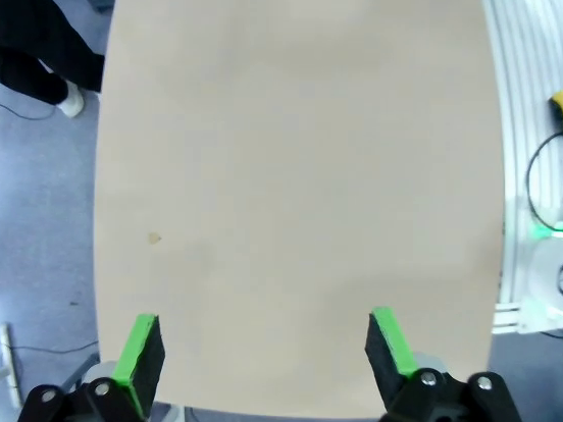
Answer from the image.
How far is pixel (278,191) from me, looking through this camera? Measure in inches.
19 inches

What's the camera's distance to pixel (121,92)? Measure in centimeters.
51 centimeters

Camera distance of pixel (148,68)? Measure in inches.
20 inches

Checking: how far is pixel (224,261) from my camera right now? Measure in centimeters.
49 centimeters

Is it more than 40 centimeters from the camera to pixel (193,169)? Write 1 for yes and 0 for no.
1

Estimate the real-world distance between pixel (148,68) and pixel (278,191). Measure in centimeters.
27 centimeters

